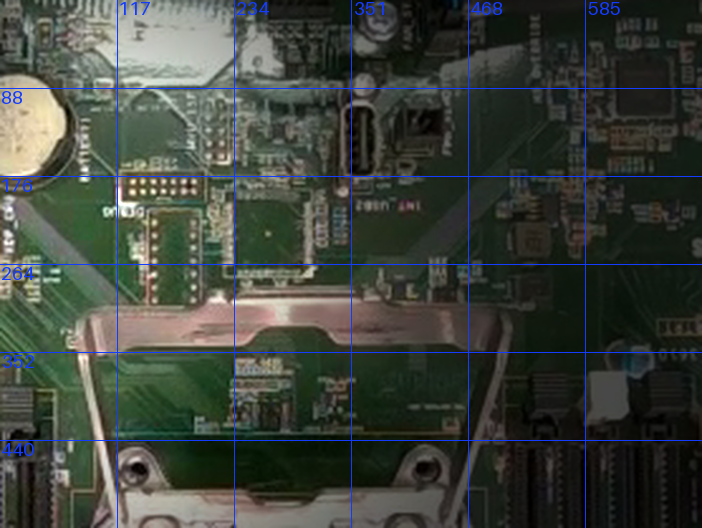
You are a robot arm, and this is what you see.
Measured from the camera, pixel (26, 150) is 0.19 m away.
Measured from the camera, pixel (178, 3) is 0.20 m away.
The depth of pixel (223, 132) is 0.20 m.
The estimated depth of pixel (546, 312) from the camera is 0.20 m.
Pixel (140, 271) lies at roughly 0.19 m from the camera.
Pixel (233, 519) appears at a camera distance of 0.18 m.
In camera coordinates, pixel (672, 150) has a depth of 0.21 m.
